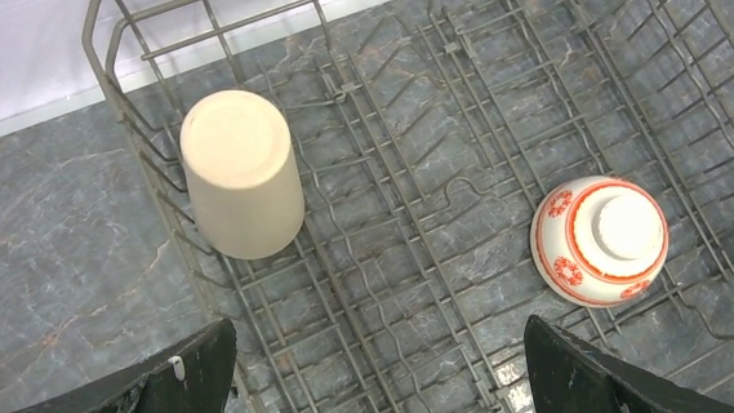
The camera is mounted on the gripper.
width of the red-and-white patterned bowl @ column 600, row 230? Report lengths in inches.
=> 4.1 inches
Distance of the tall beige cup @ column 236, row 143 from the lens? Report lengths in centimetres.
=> 28.4 centimetres
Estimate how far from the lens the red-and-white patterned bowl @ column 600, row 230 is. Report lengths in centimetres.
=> 37.8 centimetres
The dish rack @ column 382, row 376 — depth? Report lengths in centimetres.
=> 41.1 centimetres
